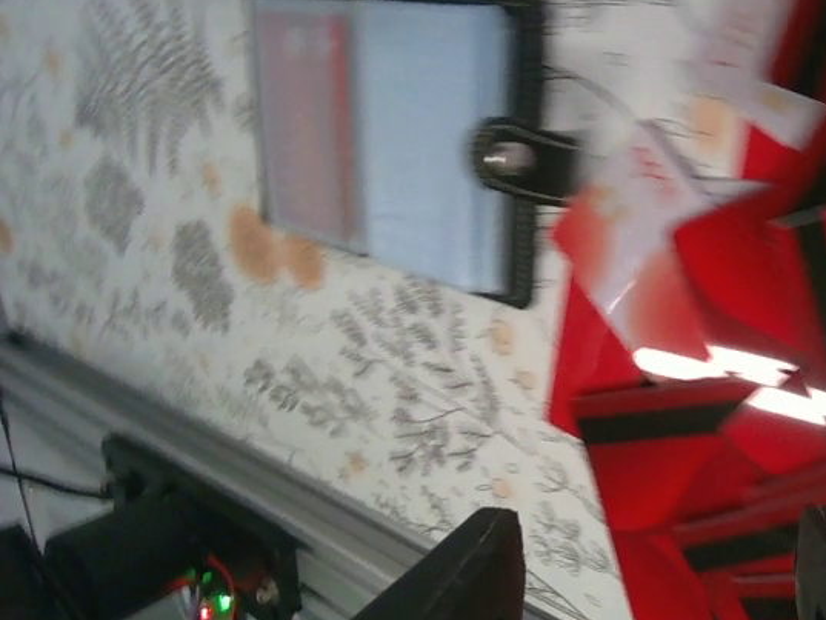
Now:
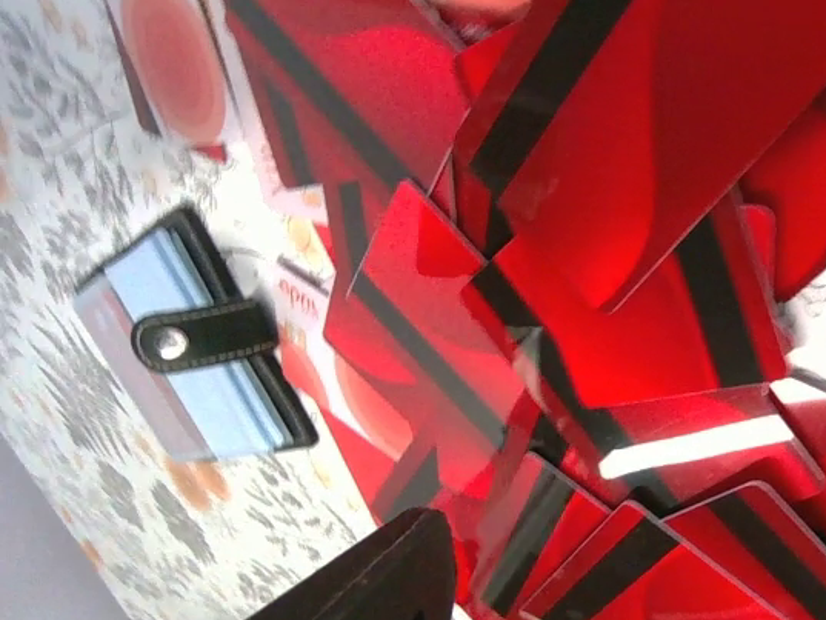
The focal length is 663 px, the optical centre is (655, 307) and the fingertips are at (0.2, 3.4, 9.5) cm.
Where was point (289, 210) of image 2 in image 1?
[723, 92]
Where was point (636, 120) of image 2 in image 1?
out of view
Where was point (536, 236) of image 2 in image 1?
out of view
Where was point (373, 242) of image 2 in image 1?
out of view
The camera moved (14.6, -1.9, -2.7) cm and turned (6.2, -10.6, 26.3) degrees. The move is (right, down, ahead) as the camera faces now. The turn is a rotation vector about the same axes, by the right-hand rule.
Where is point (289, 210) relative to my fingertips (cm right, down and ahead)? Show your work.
Same point in image 1: (723, 92)
Lens distortion: small
Corrected for the turn = (723, 92) rotated by (-6.2, 10.6, -26.3) degrees = (755, 128)
Parallax in x = 755 − 289 = 466 px
Pixels from centre = 755 − 655 = 100 px
Depth = (focal length × move right − pixels from centre × move ahead) / parallax = (663 × 14.6 − 100 × (-2.7)) / 466 = (9679.8 − (-270)) / 466 = 9949.8 / 466 = 21.4 cm
Right of the camera = (x − centre x) × depth / focal length = (289 − 655) × 21.4 / 663 = -11.8 cm
Down from the camera = (y − centre y) × depth / focal length = (210 − 307) × 21.4 / 663 = -3.1 cm
Offset = (right, down, depth) − fingertips = (-11.8, -3.1, 21.4) − (0.2, 3.4, 9.5) = (-12.0, -6.5, 11.9) cm
Between the fingers? no
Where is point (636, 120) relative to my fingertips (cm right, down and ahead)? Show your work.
Same point in image 1: out of view, so can't triangulate
Depth ≈ 12.8 cm
Right of the camera = (x − centre x) × depth / focal length = (636 − 655) × 12.8 / 663 = -0.4 cm
Down from the camera = (y − centre y) × depth / focal length = (120 − 307) × 12.8 / 663 = -3.6 cm
Offset = (right, down, depth) − fingertips = (-0.4, -3.6, 12.8) − (0.2, 3.4, 9.5) = (-0.6, -7.0, 3.3) cm
Between the fingers? no
